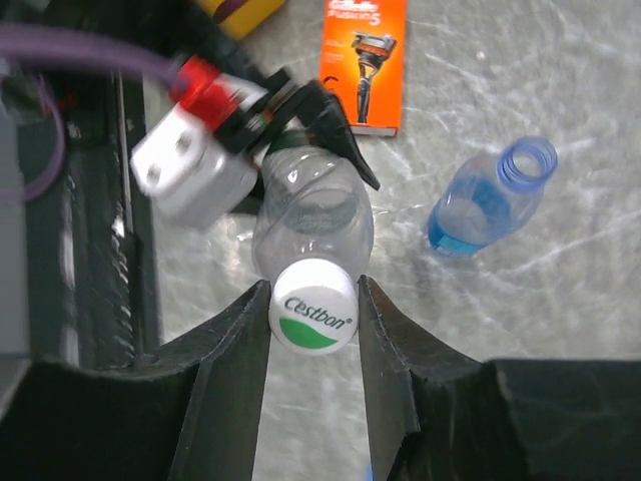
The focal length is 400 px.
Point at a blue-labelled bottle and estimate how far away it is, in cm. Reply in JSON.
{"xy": [493, 195], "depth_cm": 26.7}
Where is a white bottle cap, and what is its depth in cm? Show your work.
Pixel: (314, 301)
Edges: (313, 259), (313, 355)
Apparent span = 355 - 259 = 96 px
Actual span: about 3.4 cm
Distance = focal length * actual span / apparent span = 400 * 3.4 / 96 = 14.2 cm
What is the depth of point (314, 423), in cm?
41.2
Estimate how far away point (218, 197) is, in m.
0.174
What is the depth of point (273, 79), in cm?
20.9
